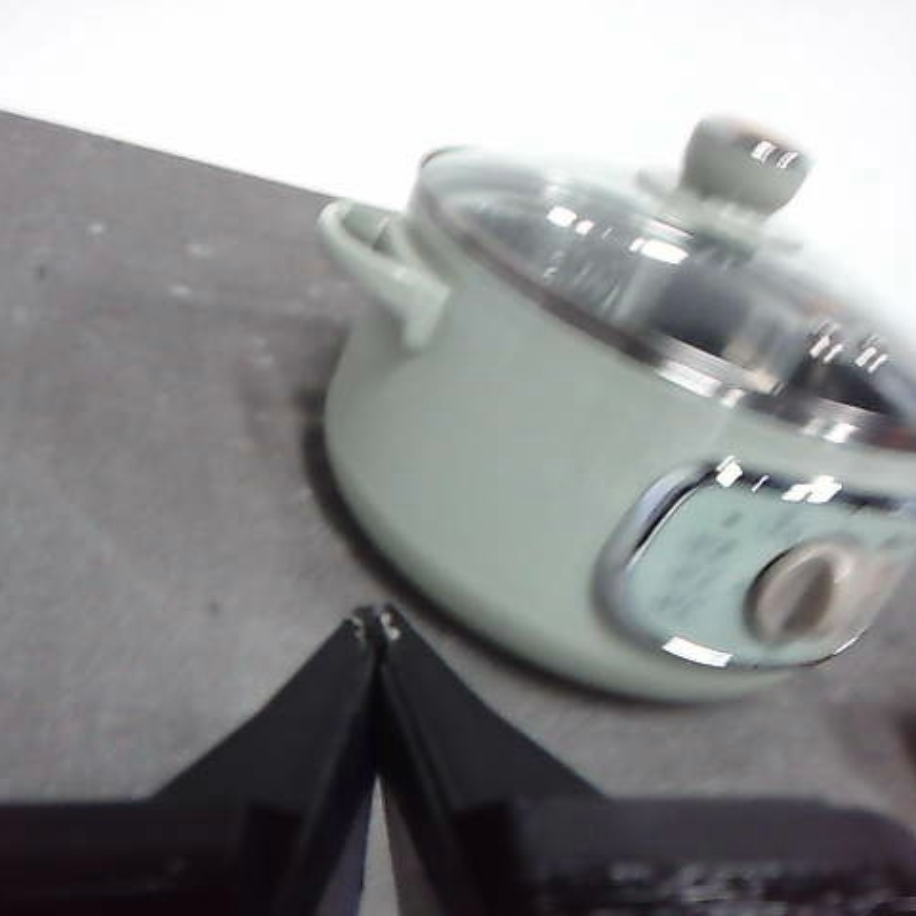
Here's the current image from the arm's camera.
Input: If the camera turned away from the pot at x=630, y=430 by mistake, from which edge of the view would the pot at x=630, y=430 leave, left or right?
A) right
B) left
Output: A) right
Input: Rotating the image by a full turn, which half holds the knob at x=745, y=166, right or left?
A) left
B) right
Output: B) right
Input: Say someone nudges the knob at x=745, y=166 straight away from the middle of the picture. Would it slide left or right?
A) right
B) left
Output: A) right
